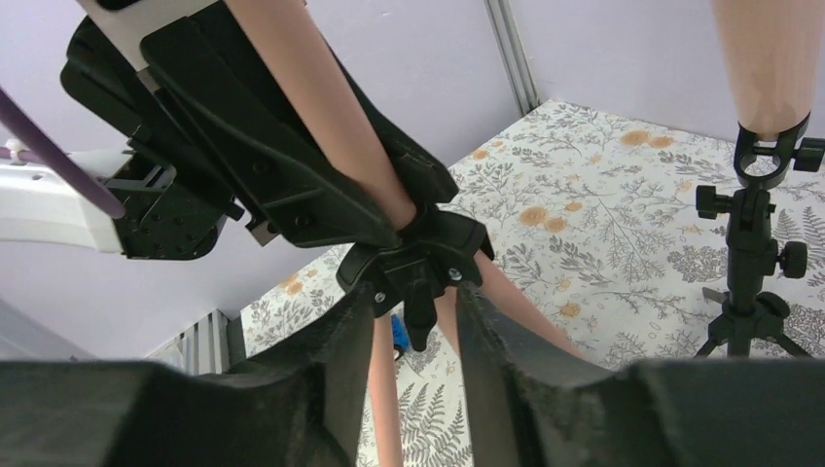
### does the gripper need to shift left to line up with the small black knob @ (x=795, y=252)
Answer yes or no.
No.

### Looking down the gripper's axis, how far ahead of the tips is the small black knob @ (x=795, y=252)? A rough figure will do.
About 0.07 meters.

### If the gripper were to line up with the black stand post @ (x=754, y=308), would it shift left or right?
Right.

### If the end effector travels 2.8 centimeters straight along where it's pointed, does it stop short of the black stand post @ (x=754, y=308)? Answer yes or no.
Yes.

